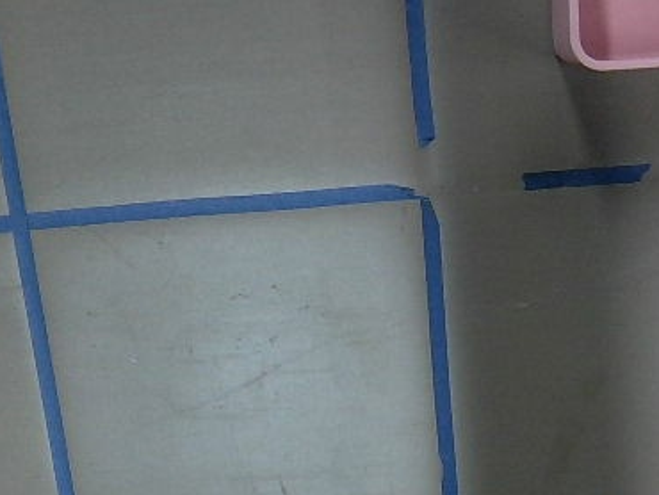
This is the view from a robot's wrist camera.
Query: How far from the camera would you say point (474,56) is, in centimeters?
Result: 46.7
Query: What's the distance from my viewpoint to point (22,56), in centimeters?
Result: 49.3
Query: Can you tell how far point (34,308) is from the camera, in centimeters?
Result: 51.7
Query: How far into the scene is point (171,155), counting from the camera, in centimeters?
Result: 49.4
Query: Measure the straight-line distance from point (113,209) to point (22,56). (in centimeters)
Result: 9.7
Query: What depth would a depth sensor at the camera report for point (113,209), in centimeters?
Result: 50.3
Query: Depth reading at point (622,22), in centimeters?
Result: 45.3
